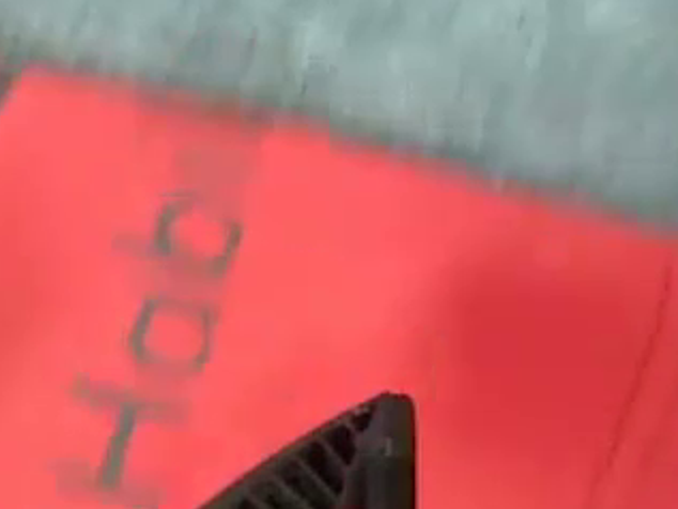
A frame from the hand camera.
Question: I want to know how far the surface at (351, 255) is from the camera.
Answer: around 6.1 in

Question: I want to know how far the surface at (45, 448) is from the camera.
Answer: around 6.2 in

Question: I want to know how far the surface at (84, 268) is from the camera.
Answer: around 6.2 in

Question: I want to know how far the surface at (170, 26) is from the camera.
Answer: around 6.2 in

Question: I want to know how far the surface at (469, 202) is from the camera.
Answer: around 6.1 in

